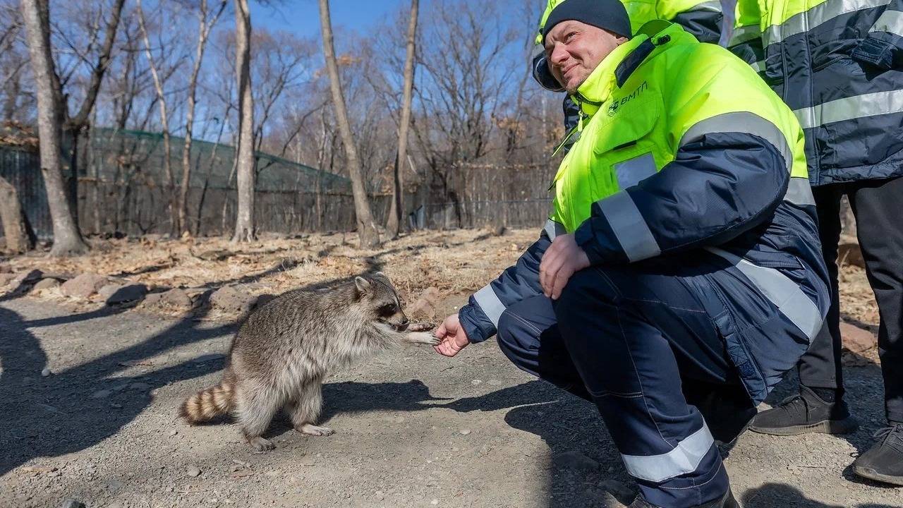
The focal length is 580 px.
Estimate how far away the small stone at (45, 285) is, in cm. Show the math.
Endpoints: (31, 290), (60, 282)
Real size ≈ 33.6 cm
Size in pixels = √((60 − 31)² + (290 − 282)²) = 30 px
Distance = focal length × real size ÷ size in pixels = 580 × 33.6 ÷ 30 = 649.6 cm
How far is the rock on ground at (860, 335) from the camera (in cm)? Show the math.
Endpoints: (840, 332), (875, 346)
Real size ≈ 26.1 cm
Size in pixels = √((875 − 840)² + (346 − 332)²) = 38 px
Distance = focal length × real size ÷ size in pixels = 580 × 26.1 ÷ 38 = 398.4 cm
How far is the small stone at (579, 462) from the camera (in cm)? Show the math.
Endpoints: (554, 458), (599, 464)
Real size ≈ 18.5 cm
Size in pixels = √((599 − 554)² + (464 − 458)²) = 45 px
Distance = focal length × real size ÷ size in pixels = 580 × 18.5 ÷ 45 = 238.4 cm
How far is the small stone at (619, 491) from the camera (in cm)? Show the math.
Endpoints: (604, 480), (632, 501)
Real size ≈ 13.0 cm
Size in pixels = √((632 − 604)² + (501 − 480)²) = 35 px
Distance = focal length × real size ÷ size in pixels = 580 × 13.0 ÷ 35 = 215.4 cm
